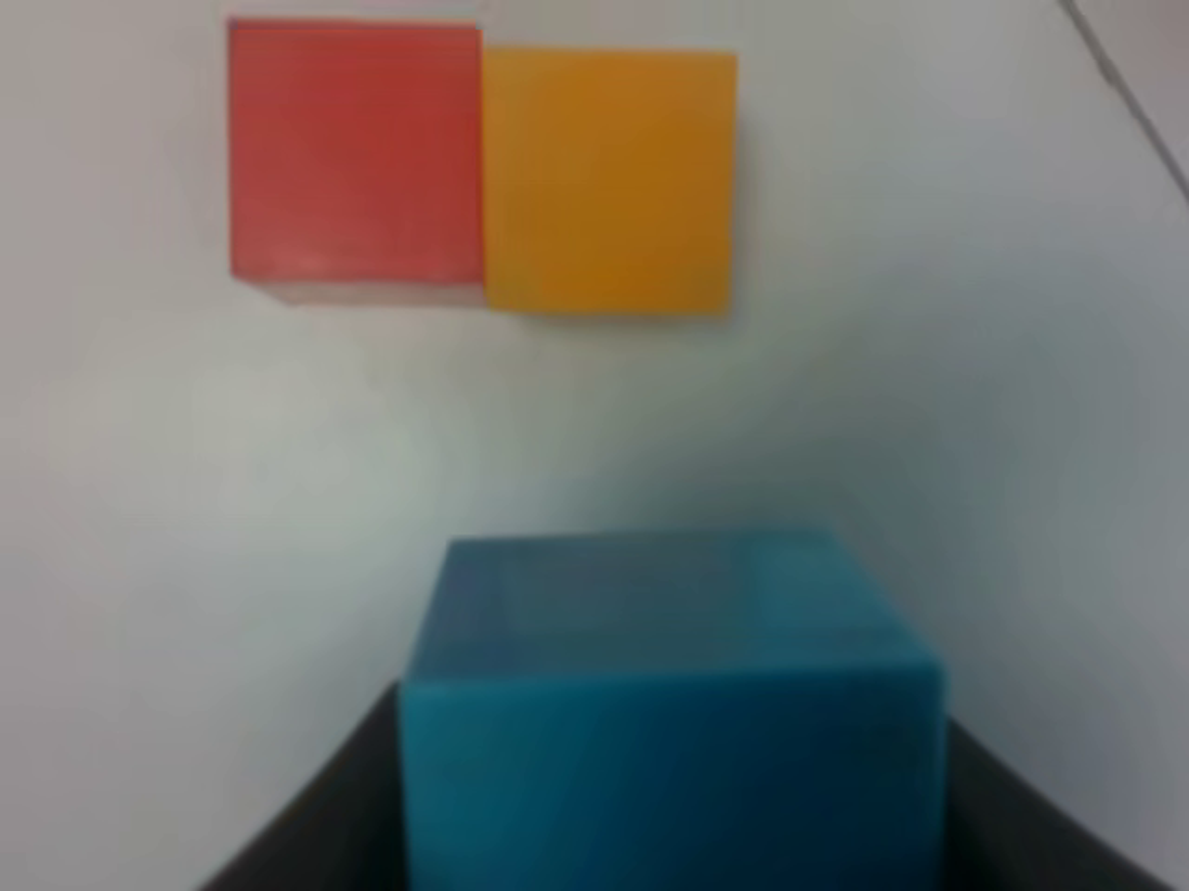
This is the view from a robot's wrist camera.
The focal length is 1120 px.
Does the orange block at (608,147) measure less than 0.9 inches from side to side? no
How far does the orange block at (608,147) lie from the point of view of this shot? approximately 18.4 centimetres
